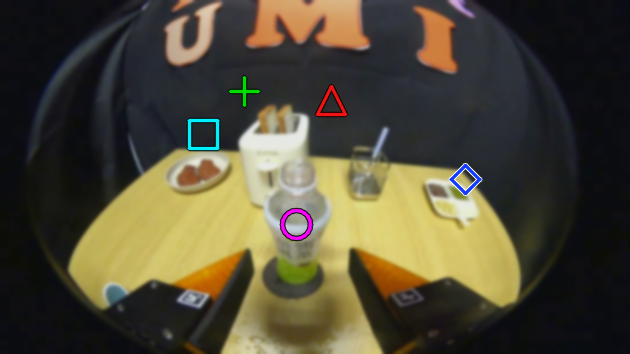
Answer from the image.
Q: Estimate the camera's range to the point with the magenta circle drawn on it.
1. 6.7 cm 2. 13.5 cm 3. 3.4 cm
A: 2
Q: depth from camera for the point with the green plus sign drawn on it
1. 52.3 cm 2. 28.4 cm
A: 1
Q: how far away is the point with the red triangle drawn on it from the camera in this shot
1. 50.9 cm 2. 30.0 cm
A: 1
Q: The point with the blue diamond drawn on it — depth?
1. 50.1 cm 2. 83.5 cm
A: 1
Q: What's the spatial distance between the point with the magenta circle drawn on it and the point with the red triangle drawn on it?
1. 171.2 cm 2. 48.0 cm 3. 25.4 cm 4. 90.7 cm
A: 2
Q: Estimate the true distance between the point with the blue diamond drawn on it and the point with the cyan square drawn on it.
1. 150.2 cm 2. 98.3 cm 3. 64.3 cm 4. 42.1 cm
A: 2
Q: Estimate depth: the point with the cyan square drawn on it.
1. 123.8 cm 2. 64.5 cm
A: 2
